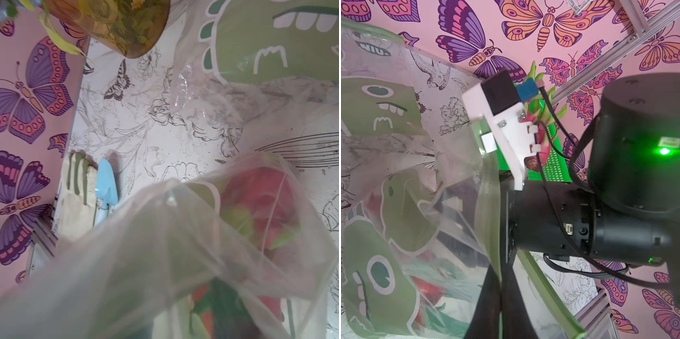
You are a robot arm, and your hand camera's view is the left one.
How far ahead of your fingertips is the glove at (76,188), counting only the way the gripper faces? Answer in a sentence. Only counting the approach direction, the glove at (76,188) is forward of the fingertip plane by 31.1 centimeters.
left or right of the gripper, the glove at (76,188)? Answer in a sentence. With the gripper as reference, the glove at (76,188) sits to the left.
